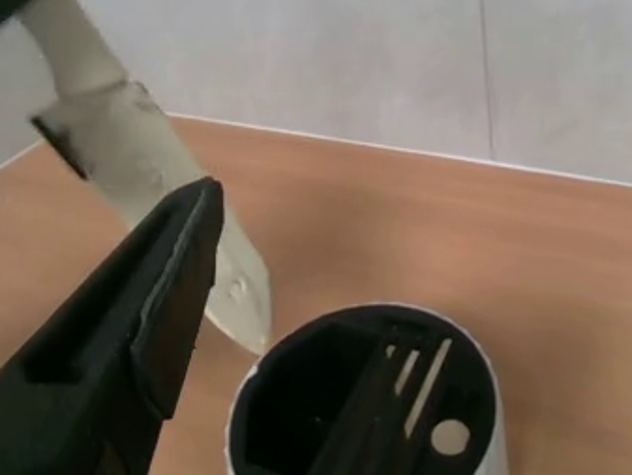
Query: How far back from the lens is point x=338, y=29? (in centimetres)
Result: 79
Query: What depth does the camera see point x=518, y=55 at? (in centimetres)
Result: 67
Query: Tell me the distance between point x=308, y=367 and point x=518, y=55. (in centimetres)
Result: 47
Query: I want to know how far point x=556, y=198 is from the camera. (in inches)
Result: 28
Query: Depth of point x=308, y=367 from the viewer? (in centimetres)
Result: 37
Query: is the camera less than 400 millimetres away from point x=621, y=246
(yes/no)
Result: no
